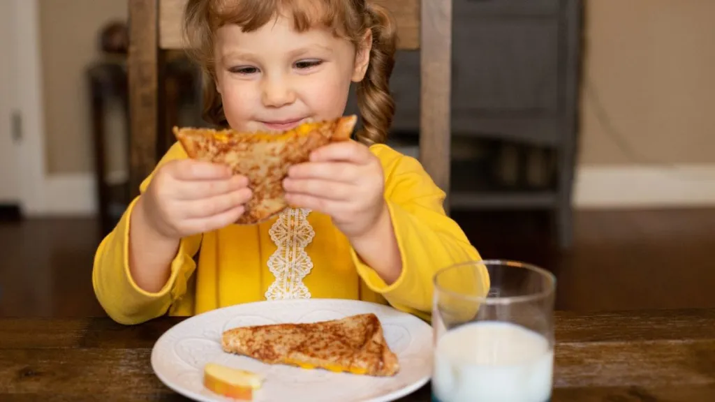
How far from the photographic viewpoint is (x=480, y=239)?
311 centimetres

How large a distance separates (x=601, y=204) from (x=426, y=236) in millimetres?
2922

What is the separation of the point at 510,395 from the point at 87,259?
254cm

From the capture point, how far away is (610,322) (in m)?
0.86

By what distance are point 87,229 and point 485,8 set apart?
5.91 feet

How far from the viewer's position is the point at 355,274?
44.4 inches

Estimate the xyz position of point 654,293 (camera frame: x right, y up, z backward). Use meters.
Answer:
(0.92, -0.29, -2.51)

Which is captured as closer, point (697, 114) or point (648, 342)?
point (648, 342)

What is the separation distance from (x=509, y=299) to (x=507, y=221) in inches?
113

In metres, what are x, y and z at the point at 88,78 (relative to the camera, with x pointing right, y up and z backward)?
(-1.11, 0.50, -3.33)

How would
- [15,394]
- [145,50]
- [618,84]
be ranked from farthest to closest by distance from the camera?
[618,84] → [145,50] → [15,394]

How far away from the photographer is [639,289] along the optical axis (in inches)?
101

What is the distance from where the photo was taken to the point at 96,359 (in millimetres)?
769

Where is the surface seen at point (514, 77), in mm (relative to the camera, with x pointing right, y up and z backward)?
(588, 460, -3018)

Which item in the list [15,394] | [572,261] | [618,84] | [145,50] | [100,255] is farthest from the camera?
[618,84]

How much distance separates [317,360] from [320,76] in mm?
456

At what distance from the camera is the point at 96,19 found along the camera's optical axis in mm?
3361

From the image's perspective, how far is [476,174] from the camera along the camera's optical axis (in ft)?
11.5

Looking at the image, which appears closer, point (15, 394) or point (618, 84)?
point (15, 394)

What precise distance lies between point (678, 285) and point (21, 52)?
2696 millimetres

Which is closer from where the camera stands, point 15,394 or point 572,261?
point 15,394

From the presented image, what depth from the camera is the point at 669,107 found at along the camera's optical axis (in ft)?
11.6

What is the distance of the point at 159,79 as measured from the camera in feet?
3.74
